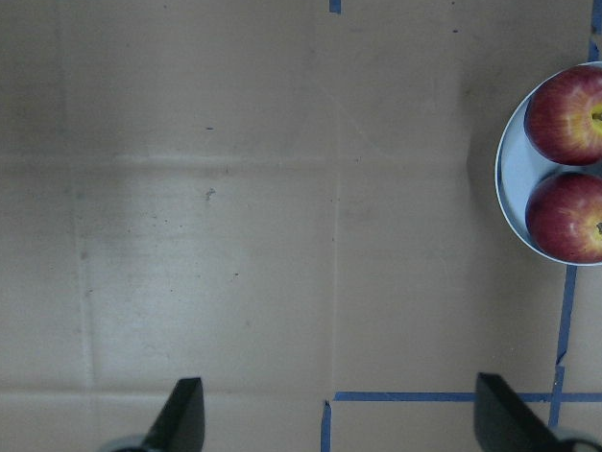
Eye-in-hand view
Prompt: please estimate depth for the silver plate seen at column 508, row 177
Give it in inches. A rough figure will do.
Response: Roughly 16 inches

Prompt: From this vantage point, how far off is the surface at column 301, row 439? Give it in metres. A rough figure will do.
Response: Roughly 0.46 metres

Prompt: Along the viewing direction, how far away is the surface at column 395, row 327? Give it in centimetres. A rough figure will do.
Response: Roughly 44 centimetres

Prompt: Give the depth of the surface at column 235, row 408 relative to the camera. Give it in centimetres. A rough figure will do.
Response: Roughly 45 centimetres

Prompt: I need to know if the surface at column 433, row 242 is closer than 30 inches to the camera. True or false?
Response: True

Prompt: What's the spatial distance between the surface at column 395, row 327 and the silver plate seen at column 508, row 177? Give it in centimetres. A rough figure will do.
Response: Roughly 18 centimetres

